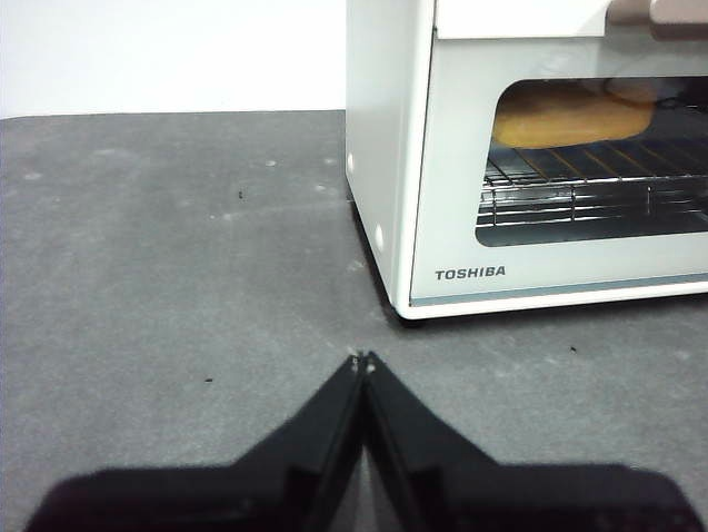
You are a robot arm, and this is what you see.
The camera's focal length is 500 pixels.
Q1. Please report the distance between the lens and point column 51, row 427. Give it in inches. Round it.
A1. ~10 inches

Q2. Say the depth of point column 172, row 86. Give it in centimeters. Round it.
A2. ~68 centimeters

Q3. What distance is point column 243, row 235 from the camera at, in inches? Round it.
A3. ~16 inches

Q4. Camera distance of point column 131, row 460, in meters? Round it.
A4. ~0.24 meters

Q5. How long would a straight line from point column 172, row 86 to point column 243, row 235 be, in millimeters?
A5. ~369 millimeters

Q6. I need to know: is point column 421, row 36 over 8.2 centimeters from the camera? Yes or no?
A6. yes

